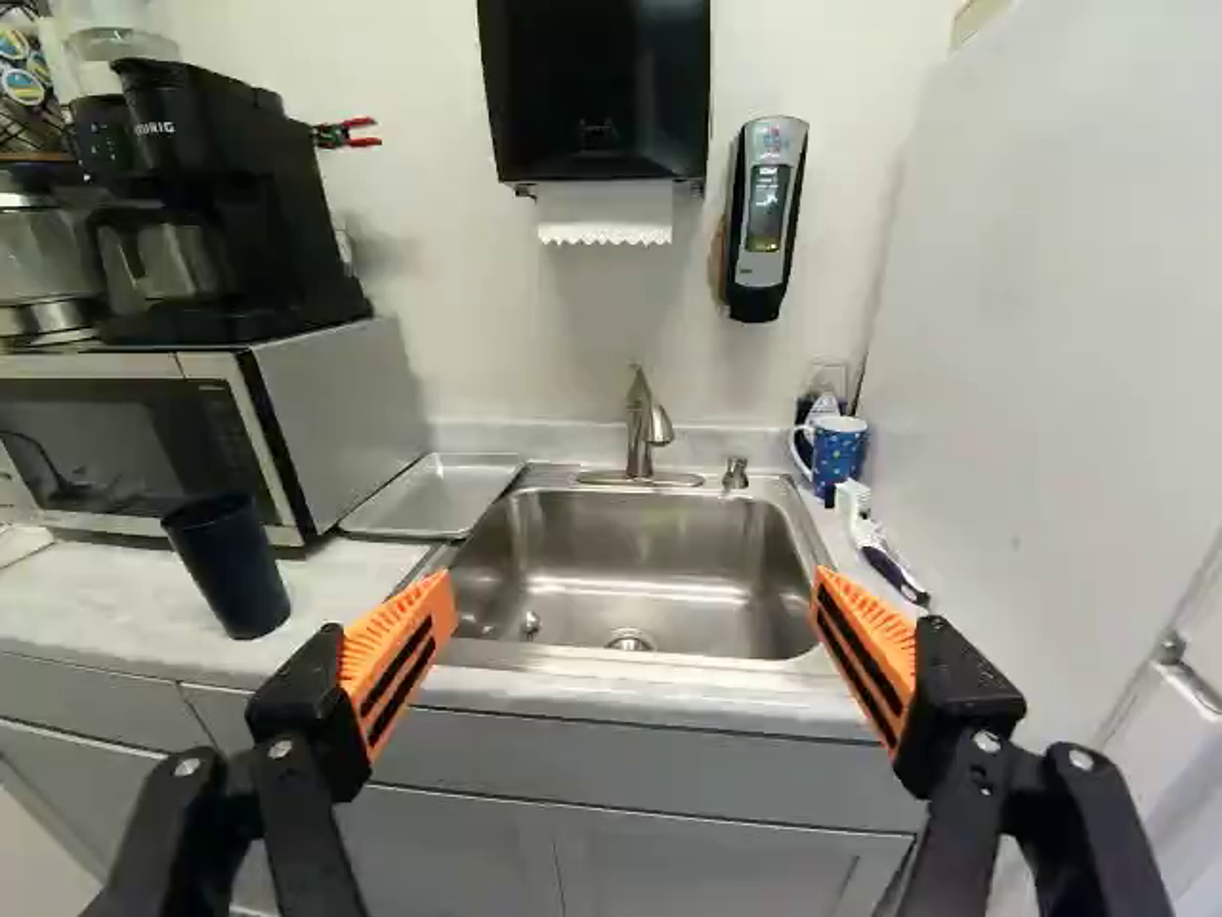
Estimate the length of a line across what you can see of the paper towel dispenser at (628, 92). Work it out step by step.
True size ≈ 28.7 cm
Edge pixels: (485, 92), (709, 92)
Size in the image = 709 − 485 = 224 px
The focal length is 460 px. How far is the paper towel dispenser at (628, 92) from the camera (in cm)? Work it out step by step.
Depth = focal length × true size ÷ size in the image = 460 × 28.7 ÷ 224 = 58.9 cm
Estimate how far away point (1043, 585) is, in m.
0.399
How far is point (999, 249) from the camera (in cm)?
47.7
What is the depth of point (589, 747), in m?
0.514
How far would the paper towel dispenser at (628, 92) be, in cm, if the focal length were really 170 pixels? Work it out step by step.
Depth = focal length × true size ÷ size in the image = 170 × 28.7 ÷ 224 = 21.8 cm
